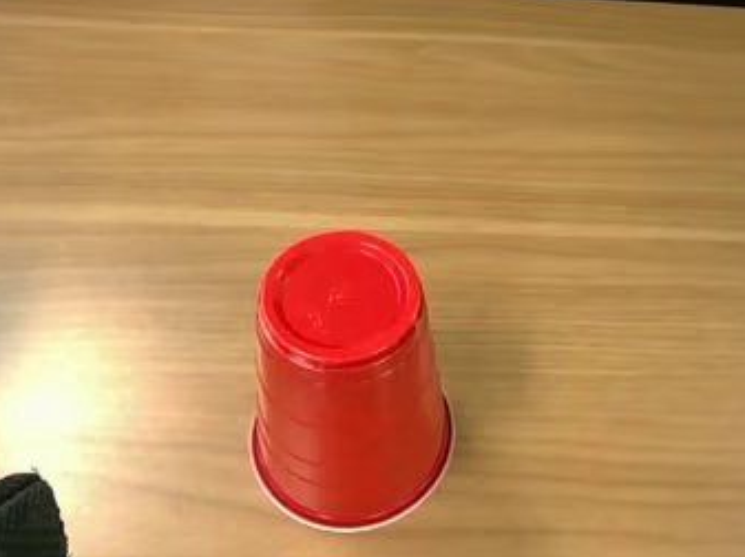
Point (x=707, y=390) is 0.0 cm above the table.
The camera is 38.4 cm above the table.
